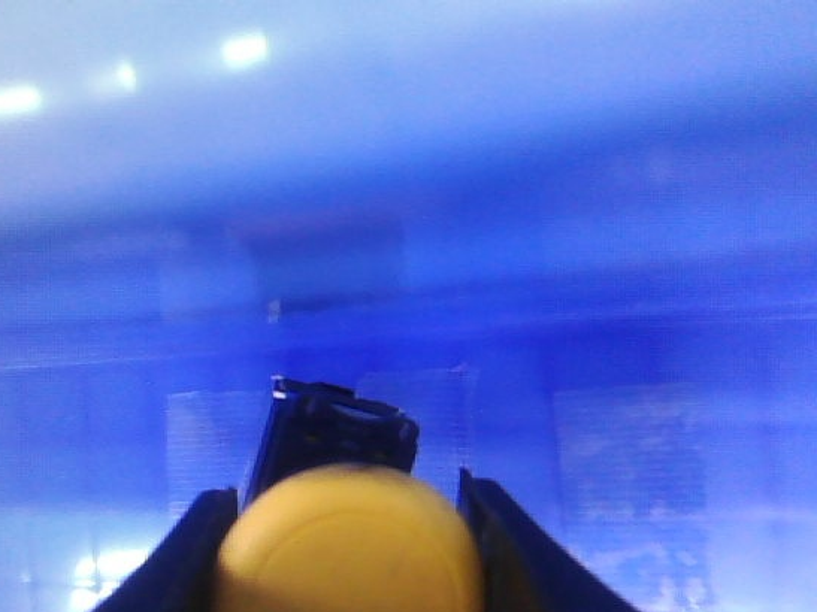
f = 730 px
The distance from the fingertips to the yellow button is 0.9 in.
